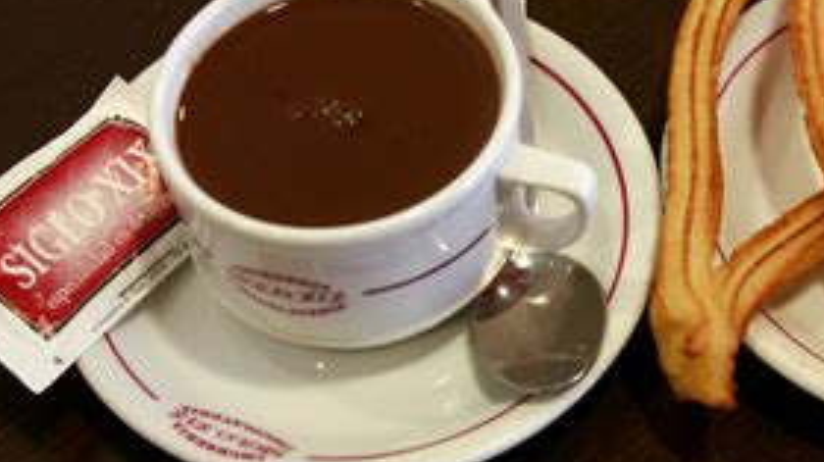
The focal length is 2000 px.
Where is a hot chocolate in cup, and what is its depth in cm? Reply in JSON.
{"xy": [351, 148], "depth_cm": 51.3}
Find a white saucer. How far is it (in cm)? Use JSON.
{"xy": [381, 386], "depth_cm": 54.4}
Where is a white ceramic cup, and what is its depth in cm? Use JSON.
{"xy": [381, 248], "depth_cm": 49.9}
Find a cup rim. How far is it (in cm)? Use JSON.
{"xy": [251, 4], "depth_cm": 53.6}
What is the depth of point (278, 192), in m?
0.505
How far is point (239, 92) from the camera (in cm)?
52.3
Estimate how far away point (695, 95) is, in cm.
57.3
